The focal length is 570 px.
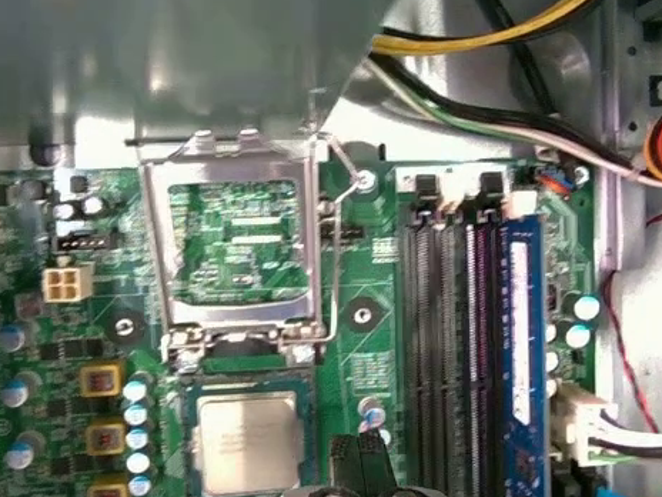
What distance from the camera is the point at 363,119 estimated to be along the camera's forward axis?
0.620ft

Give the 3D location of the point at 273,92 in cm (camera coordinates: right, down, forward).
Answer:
(-1.1, -3.1, 11.1)

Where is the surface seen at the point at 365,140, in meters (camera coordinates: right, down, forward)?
(0.012, -0.036, 0.189)

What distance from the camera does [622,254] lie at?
197 mm

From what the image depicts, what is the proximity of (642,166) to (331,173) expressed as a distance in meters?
0.097

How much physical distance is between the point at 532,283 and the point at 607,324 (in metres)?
0.061

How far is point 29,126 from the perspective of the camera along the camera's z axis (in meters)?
0.143

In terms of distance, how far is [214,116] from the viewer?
13.8 centimetres

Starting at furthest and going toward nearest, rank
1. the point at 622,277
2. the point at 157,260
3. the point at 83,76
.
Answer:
the point at 622,277
the point at 157,260
the point at 83,76

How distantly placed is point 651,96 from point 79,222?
0.195m

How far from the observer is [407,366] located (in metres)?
0.185

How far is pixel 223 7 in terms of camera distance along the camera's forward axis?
0.210 feet

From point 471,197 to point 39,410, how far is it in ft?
0.490

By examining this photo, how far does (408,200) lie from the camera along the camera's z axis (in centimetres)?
18.2

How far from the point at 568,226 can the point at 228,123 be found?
0.118 metres

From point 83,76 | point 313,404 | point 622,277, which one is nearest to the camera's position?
point 83,76

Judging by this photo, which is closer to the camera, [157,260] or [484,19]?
[157,260]

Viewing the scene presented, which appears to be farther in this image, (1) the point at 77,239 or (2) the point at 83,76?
(1) the point at 77,239

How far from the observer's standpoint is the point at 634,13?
7.54 inches

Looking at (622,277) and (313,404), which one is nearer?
(313,404)

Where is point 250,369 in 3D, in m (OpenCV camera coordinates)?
(-0.026, 0.039, 0.181)

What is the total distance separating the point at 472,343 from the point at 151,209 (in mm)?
108

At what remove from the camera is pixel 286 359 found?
18.2cm
